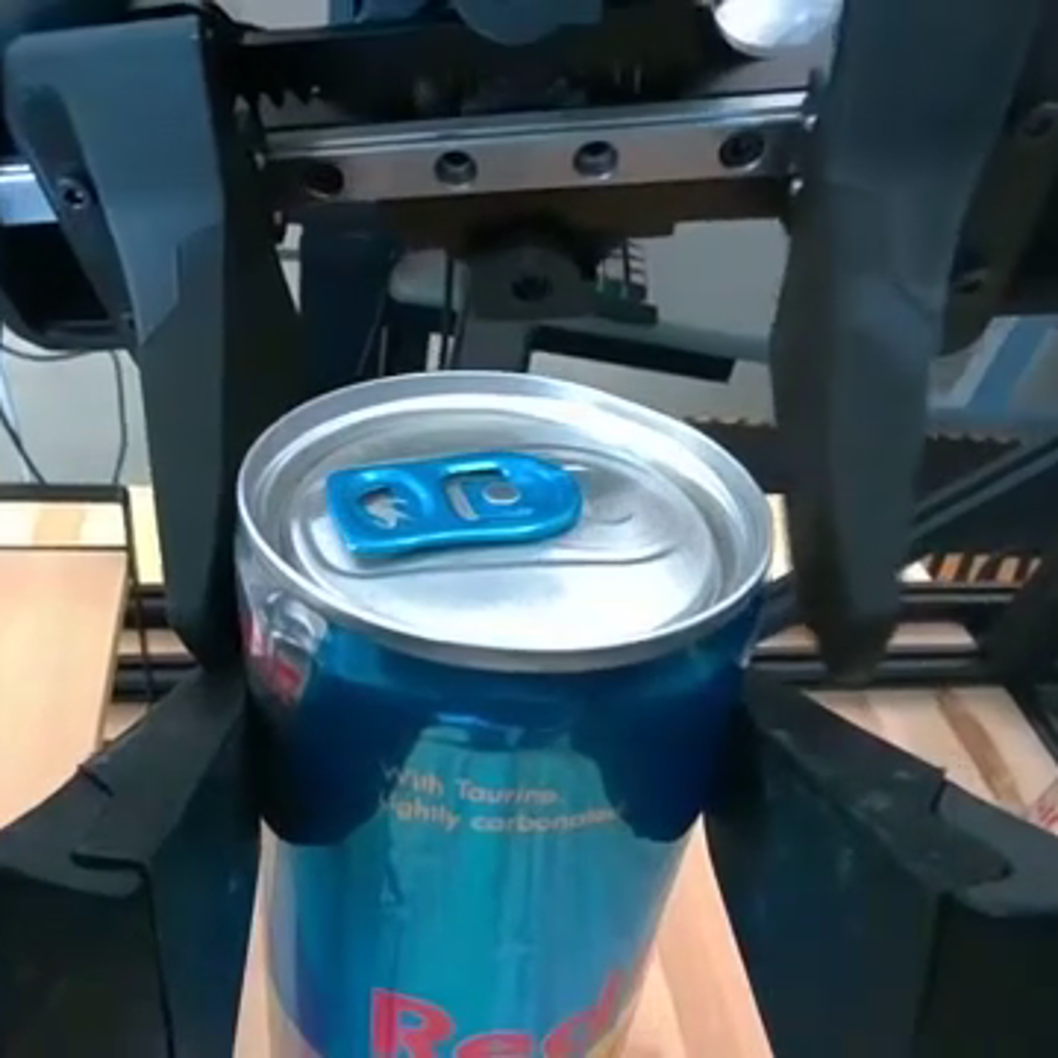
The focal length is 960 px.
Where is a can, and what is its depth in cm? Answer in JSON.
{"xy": [504, 545], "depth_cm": 8.8}
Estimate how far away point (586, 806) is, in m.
0.082
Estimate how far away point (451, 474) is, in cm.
9.4
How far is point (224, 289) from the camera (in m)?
0.110
